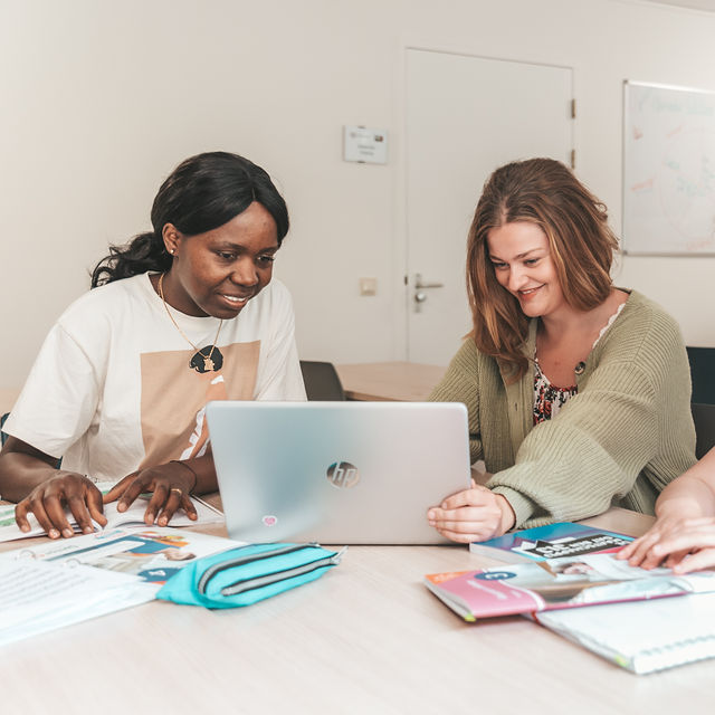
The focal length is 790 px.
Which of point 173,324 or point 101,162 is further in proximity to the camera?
point 101,162

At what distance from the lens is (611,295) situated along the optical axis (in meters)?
1.50

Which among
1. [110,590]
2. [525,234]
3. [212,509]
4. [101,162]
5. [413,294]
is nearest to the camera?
[110,590]

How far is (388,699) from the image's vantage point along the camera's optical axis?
24.5 inches

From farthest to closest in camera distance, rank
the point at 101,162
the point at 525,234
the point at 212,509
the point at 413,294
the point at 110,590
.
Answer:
1. the point at 413,294
2. the point at 101,162
3. the point at 525,234
4. the point at 212,509
5. the point at 110,590

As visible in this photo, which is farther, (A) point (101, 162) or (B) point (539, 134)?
(B) point (539, 134)

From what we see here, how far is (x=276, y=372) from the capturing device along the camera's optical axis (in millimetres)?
1619

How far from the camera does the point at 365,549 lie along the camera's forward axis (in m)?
1.01

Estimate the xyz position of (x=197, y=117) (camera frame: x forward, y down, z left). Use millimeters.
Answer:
(3479, -1049, 702)

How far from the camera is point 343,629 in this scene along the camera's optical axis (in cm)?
77

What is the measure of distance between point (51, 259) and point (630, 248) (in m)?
3.14

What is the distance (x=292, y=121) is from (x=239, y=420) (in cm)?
295

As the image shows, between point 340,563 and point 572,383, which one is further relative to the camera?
point 572,383

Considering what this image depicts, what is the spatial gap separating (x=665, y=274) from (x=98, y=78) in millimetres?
3274

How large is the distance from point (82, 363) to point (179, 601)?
68 cm

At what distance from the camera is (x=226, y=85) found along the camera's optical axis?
3.52 meters

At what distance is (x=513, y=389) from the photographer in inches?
61.1

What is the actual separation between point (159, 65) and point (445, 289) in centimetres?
170

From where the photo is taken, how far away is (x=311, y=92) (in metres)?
3.69

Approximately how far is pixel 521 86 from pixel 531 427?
3.13m

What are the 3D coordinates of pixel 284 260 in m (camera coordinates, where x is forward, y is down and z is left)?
(3.67, -0.45, 0.34)

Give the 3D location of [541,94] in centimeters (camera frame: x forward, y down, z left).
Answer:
(426, -141, -98)

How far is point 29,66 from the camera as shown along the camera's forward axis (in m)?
3.16
